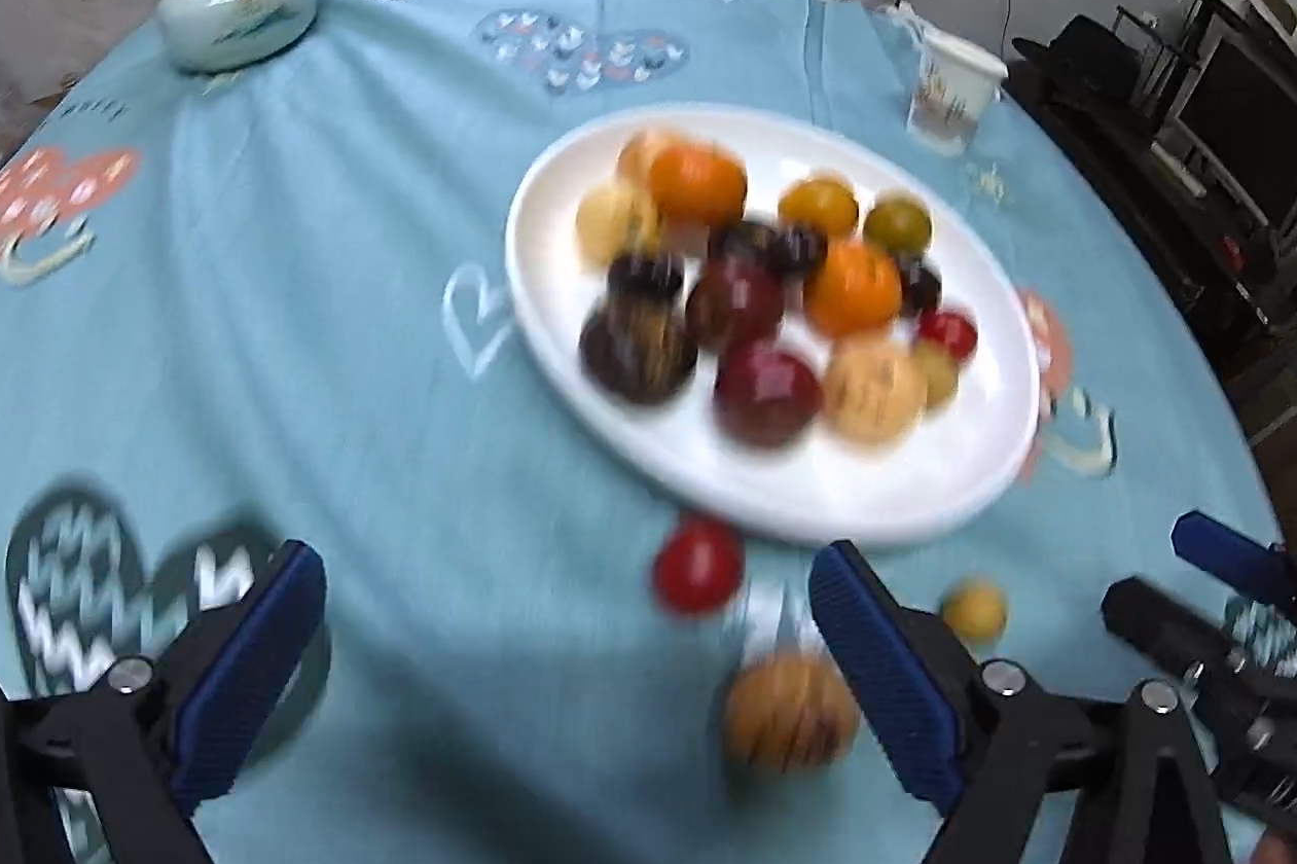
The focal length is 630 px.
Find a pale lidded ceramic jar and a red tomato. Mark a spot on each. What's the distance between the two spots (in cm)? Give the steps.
Pale lidded ceramic jar: pixel (239, 6), depth ~ 37.1 cm
Red tomato: pixel (699, 565), depth ~ 18.5 cm
Difference across the image ~ 43.6 cm
Depth difference = 37.1 - 18.5 = 18.6 cm
Distance = sqrt(difference across the image**2 + depth difference**2) = sqrt(43.6**2 + 18.6**2) = 47.4 cm
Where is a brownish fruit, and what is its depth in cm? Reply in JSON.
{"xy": [789, 711], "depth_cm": 15.3}
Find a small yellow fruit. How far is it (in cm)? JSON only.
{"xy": [974, 611], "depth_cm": 18.2}
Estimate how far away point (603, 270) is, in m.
0.272
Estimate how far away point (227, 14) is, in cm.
37.1
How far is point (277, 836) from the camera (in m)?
0.138
